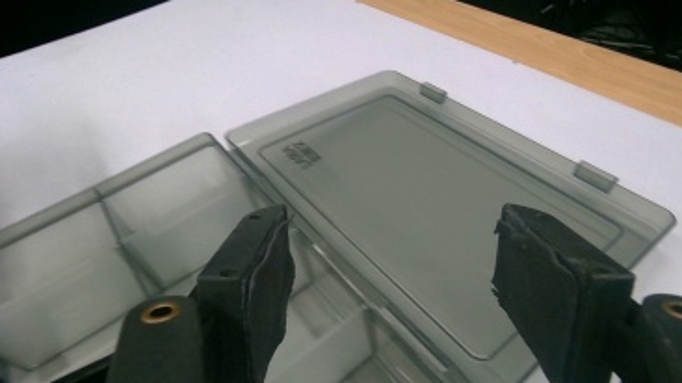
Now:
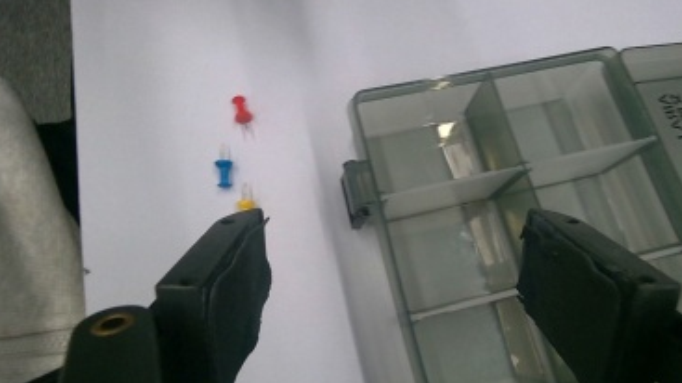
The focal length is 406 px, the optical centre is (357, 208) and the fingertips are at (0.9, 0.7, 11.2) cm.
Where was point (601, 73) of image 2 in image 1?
[220, 153]
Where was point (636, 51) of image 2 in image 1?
[245, 128]
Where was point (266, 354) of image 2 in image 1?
out of view
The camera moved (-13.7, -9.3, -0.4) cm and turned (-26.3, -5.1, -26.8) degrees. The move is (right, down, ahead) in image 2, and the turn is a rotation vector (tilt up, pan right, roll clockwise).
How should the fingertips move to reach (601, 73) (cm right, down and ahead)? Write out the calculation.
Same point in image 1: (220, 153)
Lens distortion: small
Corrected for the turn = (220, 153) rotated by (26.3, 5.1, 26.8) degrees = (328, -119)
Disparity in x = 328 − 601 = -273 px
Pixels from centre = 328 − 357 = -29 px
Depth = (focal length × move right − pixels from centre × move ahead) ÷ disparity = (406 × (-13.7) − (-29) × (-0.4)) ÷ (-273) = (-5562.2 − 11.6) ÷ (-273) = -5573.8 ÷ (-273) = 20.4 cm
Right of the camera ≈ 12.4 cm
Down from the camera ≈ -6.9 cm
Offset = (right, down, depth) − fingertips = (12.4, -6.9, 20.4) − (0.9, 0.7, 11.2) = (11.5, -7.6, 9.2) cm
If I closed now, would that point be between the fingertips? no
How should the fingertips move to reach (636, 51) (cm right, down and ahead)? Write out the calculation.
Same point in image 1: (245, 128)
Lens distortion: small
Corrected for the turn = (245, 128) rotated by (26.3, 5.1, 26.8) degrees = (368, -141)
Disparity in x = 368 − 636 = -268 px
Pixels from centre = 368 − 357 = 11 px
Depth = (focal length × move right − pixels from centre × move ahead) ÷ disparity = (406 × (-13.7) − 11 × (-0.4)) ÷ (-268) = (-5562.2 − (-4.4)) ÷ (-268) = -5557.8 ÷ (-268) = 20.7 cm
Right of the camera ≈ 14.4 cm
Down from the camera ≈ -8.1 cm
Offset = (right, down, depth) − fingertips = (14.4, -8.1, 20.7) − (0.9, 0.7, 11.2) = (13.5, -8.8, 9.5) cm
If I closed now, would that point be between the fingertips? no
